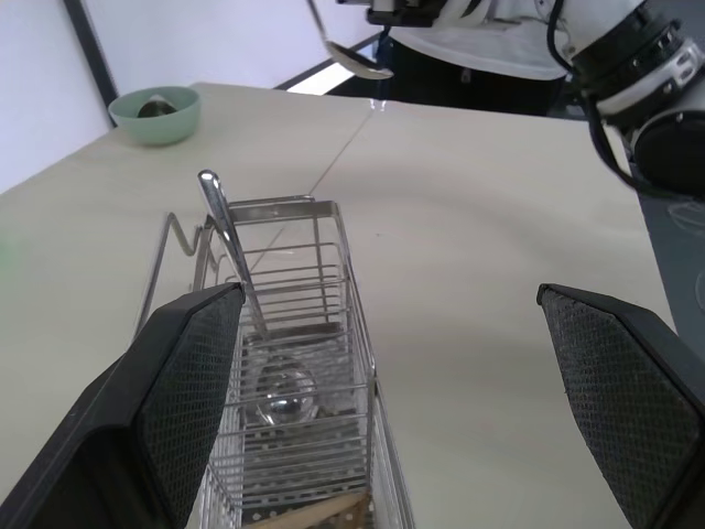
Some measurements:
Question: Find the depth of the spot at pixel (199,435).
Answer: The depth is 7.4 cm.

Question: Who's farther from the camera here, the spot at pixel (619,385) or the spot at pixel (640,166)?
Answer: It's the spot at pixel (640,166).

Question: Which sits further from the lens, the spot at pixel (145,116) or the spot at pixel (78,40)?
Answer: The spot at pixel (78,40) is farther.

